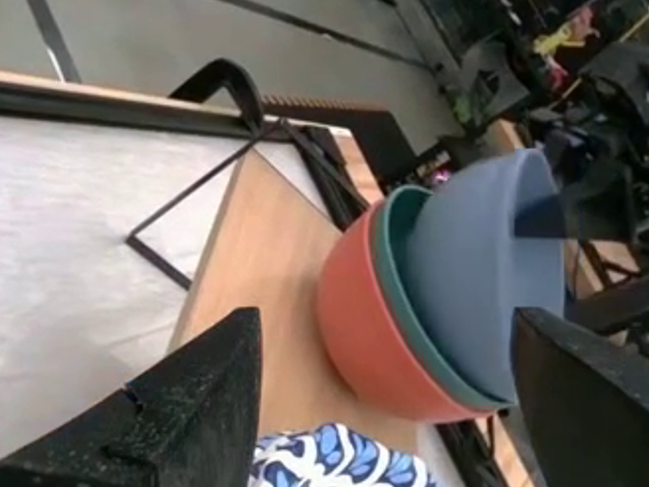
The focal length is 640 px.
Sideways, where's the green bowl at <400, 208> compared to the fingertips in cm? Answer in JSON. Use signs: + is left.
Answer: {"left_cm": -3.2}
Would the light blue bowl at <479, 272> remain out ahead of the end effector after it moves 13 cm forward? Answer in JSON.
Answer: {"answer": true}
Compute the lateral displacement of the light blue bowl at <479, 272> from the center of the fingertips. I need it in cm. Answer in JSON. Use signs: + is left.
Answer: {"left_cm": -6.9}
Which way in the onboard image, up or down, gets the tool pointing at the red bowl at <388, 379>? Answer in JSON.
Answer: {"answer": "down"}
